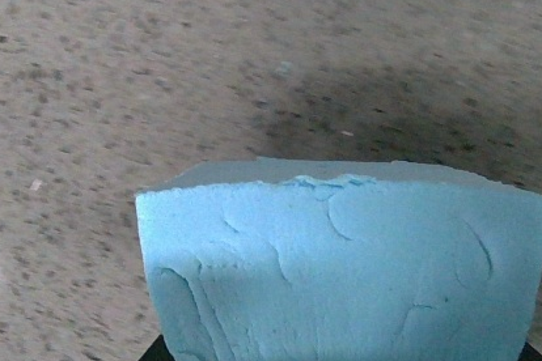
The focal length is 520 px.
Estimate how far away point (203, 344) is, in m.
0.077
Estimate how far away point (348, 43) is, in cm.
14.6
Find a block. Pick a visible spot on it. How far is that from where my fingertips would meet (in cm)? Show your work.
Where the fingertips would meet: pixel (314, 298), depth ~ 10.0 cm
Block: pixel (343, 305), depth ~ 7.1 cm
Forward = object depth - fingertip depth = 7.1 - 10.0 = -2.9 cm
Right of the fingertips ~ 0.2 cm
Down from the fingertips ~ -0.6 cm
Straight-line distance = sqrt(forward**2 + right**2 + down**2) = sqrt((-2.9)**2 + 0.2**2 + (-0.6)**2) = 3.0 cm
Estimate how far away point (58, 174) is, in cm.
16.4
